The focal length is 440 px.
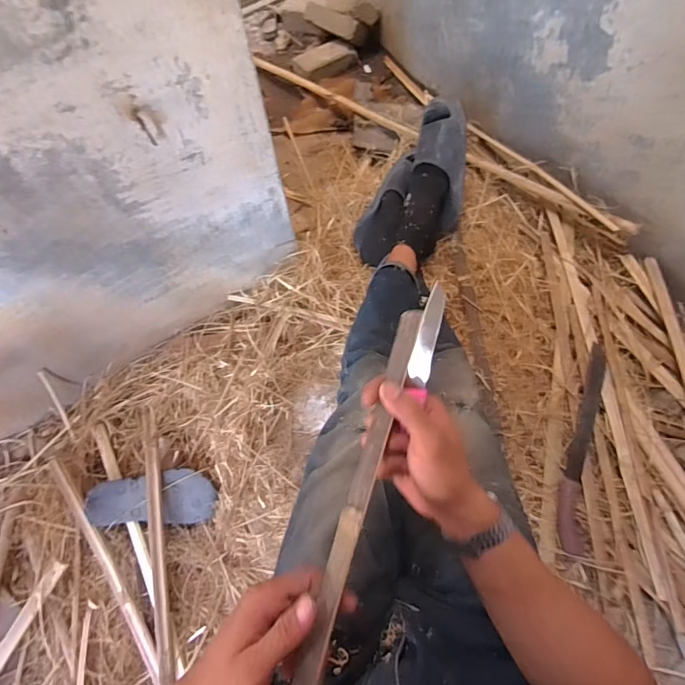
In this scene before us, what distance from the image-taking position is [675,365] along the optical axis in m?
0.90

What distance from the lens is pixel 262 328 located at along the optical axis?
102.7 cm

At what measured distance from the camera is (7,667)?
79.5cm

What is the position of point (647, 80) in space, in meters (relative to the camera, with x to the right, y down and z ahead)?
(0.587, -0.504, 0.850)

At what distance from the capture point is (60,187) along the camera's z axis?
649mm

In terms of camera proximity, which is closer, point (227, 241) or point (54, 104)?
point (54, 104)

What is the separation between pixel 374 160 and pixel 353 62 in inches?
23.42

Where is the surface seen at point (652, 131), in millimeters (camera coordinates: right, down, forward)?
(621, -423, 886)

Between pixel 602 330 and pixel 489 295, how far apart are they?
24.4cm

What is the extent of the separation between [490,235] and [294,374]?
55.9 centimetres

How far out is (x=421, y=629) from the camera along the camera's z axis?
478 mm

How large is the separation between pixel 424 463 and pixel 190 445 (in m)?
0.71

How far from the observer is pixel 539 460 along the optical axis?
2.816ft

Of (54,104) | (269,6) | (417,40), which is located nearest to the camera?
(54,104)

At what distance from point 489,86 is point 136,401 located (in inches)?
48.43

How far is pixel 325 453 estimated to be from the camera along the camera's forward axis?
24.73 inches

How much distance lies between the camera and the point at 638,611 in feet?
2.48

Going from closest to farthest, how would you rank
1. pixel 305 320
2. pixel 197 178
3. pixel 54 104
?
pixel 54 104 → pixel 197 178 → pixel 305 320

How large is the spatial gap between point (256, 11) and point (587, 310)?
1.68 meters

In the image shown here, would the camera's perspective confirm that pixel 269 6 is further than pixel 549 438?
Yes

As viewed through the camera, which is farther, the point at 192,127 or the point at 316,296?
the point at 316,296

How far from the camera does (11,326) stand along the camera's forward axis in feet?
2.60

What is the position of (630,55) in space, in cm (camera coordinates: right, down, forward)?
(55.9, -55.6, 85.5)
